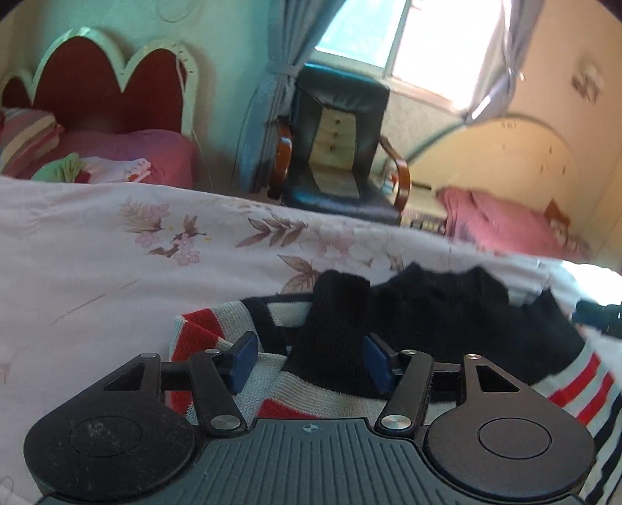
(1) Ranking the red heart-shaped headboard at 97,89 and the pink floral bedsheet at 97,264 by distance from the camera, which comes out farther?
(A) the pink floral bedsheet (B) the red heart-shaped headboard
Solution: B
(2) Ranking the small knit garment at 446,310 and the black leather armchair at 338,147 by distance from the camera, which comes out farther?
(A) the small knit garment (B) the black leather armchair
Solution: B
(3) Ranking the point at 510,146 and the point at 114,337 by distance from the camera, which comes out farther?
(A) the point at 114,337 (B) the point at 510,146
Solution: B
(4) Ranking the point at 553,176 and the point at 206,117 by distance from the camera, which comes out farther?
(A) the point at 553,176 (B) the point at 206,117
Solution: A
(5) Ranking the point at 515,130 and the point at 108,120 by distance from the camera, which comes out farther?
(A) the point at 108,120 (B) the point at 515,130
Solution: B
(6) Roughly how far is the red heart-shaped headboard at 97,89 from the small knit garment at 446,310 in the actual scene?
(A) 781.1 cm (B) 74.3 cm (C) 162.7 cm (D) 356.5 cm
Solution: C
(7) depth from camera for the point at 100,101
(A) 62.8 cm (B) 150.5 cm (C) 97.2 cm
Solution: C
